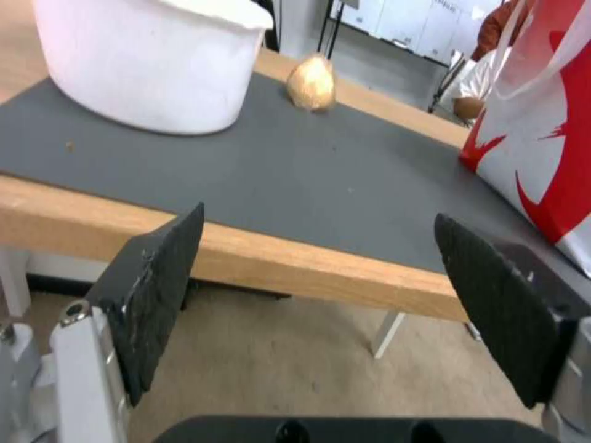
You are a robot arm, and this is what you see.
(1) How far back from the lens is pixel (69,142)? Tell me briefly.
Solution: 240mm from the camera.
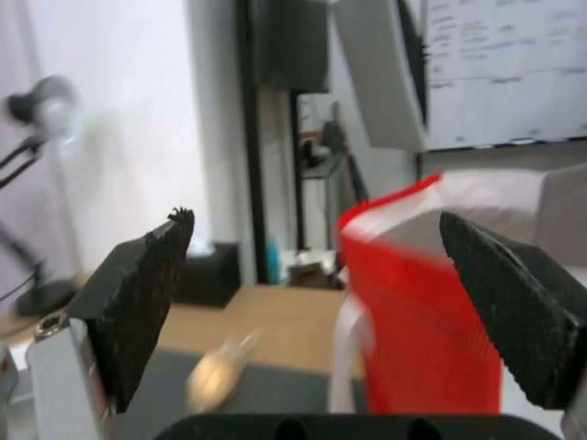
(2) How far back from the lens is pixel (145,167)? Tell me briefly.
Solution: 873mm from the camera.
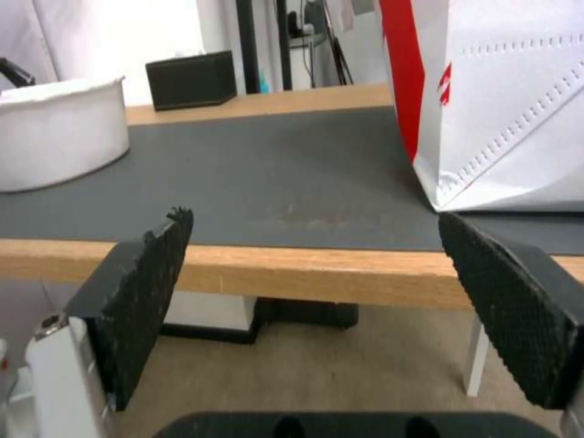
(3) How far back from the lens is pixel (264,377)? Tell me briefly.
Solution: 1117mm from the camera.
